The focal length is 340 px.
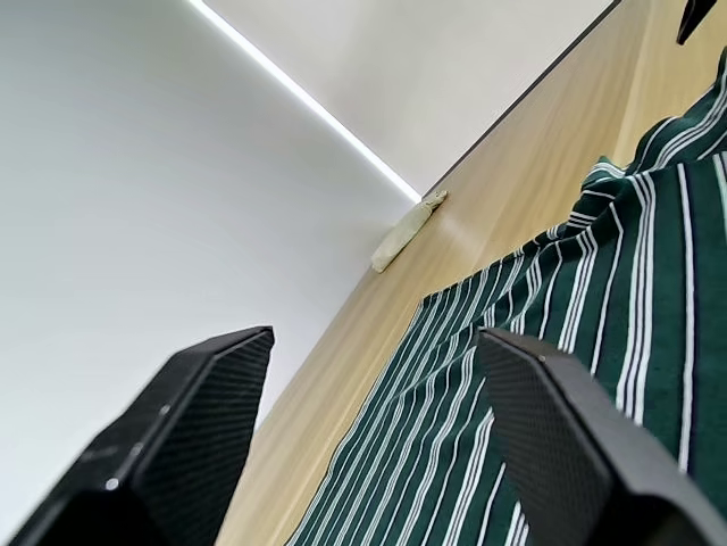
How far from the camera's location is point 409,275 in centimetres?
58.1

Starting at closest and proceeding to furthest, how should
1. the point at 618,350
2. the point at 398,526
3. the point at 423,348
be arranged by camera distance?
the point at 618,350
the point at 398,526
the point at 423,348

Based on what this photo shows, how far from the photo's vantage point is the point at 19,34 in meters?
0.646

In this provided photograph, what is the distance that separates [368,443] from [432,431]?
0.104m

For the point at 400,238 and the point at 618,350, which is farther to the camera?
the point at 400,238

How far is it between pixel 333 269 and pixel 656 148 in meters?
0.642

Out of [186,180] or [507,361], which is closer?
[507,361]

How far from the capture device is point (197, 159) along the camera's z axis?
726 mm

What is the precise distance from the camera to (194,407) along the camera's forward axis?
0.062m

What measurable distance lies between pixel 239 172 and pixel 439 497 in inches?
29.55

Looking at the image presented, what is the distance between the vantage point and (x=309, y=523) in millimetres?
333

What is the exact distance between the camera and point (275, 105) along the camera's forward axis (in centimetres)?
84.9

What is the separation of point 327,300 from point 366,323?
0.648 ft

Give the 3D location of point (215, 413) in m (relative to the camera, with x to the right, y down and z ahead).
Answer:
(-0.030, 0.024, 0.069)

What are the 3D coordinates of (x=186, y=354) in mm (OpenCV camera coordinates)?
(-38, 12, 72)

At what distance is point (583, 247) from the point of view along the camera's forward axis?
221 mm

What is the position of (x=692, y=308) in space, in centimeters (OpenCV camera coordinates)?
(13.5, 0.6, 14.2)

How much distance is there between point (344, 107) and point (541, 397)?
3.138 feet

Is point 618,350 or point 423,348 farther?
point 423,348

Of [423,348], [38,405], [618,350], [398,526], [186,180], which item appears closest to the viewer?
[618,350]

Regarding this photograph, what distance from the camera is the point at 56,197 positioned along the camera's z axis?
585 millimetres

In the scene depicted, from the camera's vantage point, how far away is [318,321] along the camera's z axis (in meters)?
0.755

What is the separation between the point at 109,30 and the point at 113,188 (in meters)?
0.396
